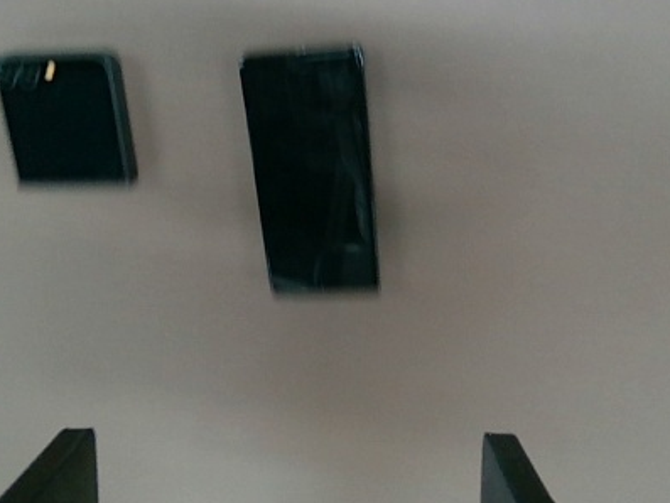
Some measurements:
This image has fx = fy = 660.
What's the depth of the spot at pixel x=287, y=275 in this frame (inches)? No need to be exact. 17 in
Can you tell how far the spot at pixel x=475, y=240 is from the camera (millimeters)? 414 mm
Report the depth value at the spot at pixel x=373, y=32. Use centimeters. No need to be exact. 36 cm
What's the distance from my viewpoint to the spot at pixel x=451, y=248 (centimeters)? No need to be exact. 42 cm
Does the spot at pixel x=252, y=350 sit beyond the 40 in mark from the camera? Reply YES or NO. NO
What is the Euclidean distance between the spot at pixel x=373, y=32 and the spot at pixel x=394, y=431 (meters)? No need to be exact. 0.29 m
